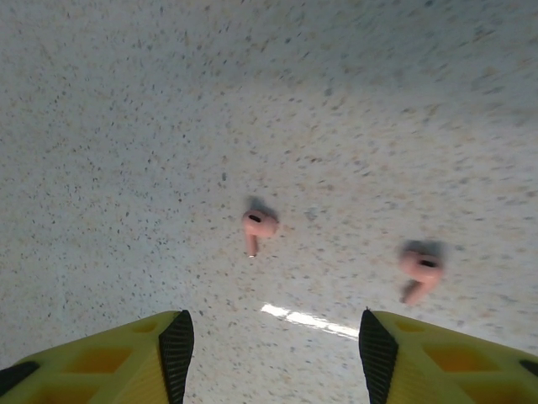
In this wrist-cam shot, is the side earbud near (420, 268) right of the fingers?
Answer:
Yes.
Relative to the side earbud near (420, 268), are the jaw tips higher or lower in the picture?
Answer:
Lower.
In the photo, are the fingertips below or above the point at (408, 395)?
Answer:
Above.
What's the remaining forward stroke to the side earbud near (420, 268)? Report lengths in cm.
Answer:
7.0cm.
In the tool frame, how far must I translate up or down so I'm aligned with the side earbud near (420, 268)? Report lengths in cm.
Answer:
Down by 3.2cm.
